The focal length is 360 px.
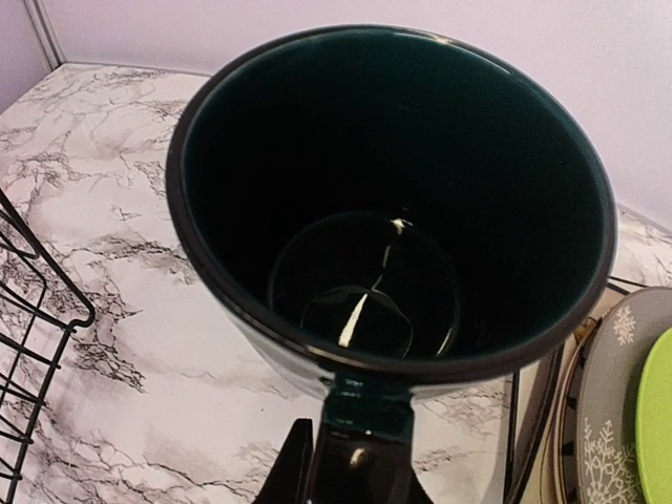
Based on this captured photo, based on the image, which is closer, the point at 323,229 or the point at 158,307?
the point at 323,229

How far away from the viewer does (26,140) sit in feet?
1.156

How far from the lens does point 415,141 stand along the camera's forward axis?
0.108m

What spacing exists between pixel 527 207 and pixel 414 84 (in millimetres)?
47

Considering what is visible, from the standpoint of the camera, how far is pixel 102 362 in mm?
205

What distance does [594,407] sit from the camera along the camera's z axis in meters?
0.141

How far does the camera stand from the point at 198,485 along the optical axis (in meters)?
0.167

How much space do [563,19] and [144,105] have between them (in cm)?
44.3

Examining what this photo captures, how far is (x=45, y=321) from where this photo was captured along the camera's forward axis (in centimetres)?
21.8

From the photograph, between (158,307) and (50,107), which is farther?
(50,107)

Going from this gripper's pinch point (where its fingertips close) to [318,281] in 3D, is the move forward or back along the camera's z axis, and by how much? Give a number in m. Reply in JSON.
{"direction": "forward", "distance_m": 0.038}

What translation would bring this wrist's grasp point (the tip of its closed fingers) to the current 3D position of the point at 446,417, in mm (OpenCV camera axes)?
(70, 48, 98)

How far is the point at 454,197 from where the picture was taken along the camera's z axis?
0.115 metres

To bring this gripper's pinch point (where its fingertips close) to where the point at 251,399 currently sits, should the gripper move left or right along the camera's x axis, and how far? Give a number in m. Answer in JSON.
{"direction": "left", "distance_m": 0.046}

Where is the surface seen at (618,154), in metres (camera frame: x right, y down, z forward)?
(0.294, -0.095, 0.274)

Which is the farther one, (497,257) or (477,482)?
(477,482)

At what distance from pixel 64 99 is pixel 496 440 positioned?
630 millimetres

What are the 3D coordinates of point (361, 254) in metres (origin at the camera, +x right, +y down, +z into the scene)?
(0.013, 0.002, 0.134)

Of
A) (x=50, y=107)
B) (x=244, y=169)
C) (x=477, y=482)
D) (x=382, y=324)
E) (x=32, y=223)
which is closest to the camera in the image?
(x=244, y=169)

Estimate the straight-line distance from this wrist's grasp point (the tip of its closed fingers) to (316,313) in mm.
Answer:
45

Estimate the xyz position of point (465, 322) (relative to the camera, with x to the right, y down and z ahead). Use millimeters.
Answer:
(49, 26, 121)

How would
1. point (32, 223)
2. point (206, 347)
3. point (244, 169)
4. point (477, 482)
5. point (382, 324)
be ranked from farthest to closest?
point (32, 223) → point (206, 347) → point (477, 482) → point (382, 324) → point (244, 169)

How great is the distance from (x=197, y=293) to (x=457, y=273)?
17.7cm

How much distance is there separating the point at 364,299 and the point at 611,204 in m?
0.089

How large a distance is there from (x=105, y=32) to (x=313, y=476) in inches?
25.11

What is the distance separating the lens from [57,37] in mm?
473

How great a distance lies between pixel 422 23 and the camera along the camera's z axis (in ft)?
0.913
